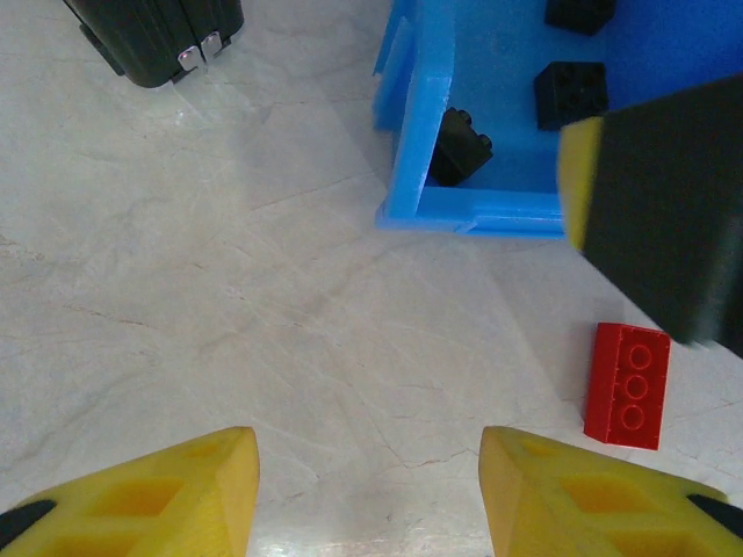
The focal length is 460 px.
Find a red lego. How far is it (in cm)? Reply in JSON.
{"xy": [630, 354], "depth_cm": 24.2}
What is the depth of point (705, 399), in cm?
27.0
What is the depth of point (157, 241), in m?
0.233
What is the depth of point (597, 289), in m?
0.264
